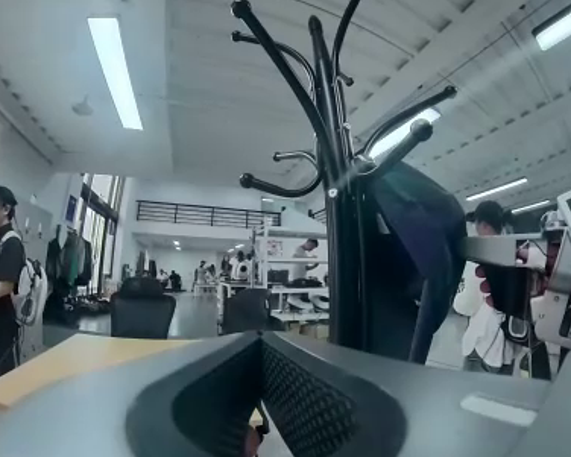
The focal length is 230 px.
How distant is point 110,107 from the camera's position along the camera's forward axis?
5.702ft

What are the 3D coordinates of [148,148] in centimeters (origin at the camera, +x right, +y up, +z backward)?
(-174.6, 104.6, -251.7)

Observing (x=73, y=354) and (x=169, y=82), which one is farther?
(x=169, y=82)

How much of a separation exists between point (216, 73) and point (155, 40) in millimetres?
621

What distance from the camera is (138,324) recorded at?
1363 mm

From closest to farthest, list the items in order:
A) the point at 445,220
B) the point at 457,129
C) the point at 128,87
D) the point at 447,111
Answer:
the point at 445,220, the point at 128,87, the point at 447,111, the point at 457,129

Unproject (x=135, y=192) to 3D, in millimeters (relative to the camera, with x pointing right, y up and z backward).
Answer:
(-2974, 736, -3951)

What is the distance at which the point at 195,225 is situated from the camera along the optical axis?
13.211 ft

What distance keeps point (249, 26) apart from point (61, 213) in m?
4.23

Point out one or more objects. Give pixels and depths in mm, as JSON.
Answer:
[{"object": "stand", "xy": [339, 219], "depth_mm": 277}]

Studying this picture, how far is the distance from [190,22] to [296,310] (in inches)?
135.07

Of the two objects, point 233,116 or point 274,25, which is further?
point 233,116

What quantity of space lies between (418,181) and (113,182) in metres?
5.40

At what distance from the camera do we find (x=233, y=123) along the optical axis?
234.8cm

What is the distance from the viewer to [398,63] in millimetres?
1569

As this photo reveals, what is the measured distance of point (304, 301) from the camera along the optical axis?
3.31 metres

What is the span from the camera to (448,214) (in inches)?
9.38

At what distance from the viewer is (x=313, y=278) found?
3.59 meters
